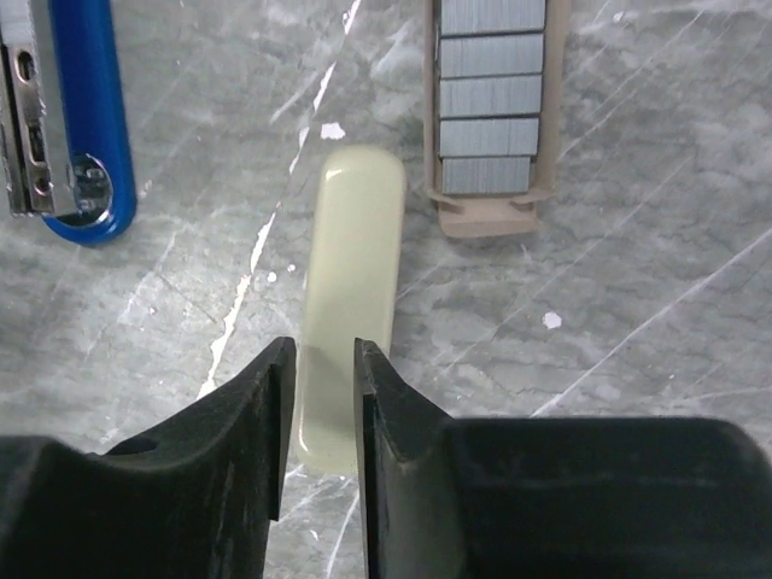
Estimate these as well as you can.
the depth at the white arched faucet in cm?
I can't tell, because I don't see any white arched faucet.
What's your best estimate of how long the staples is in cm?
Around 3.5 centimeters, longest side.
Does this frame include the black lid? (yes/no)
No
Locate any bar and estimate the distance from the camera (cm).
(348, 278), 16.0 centimeters
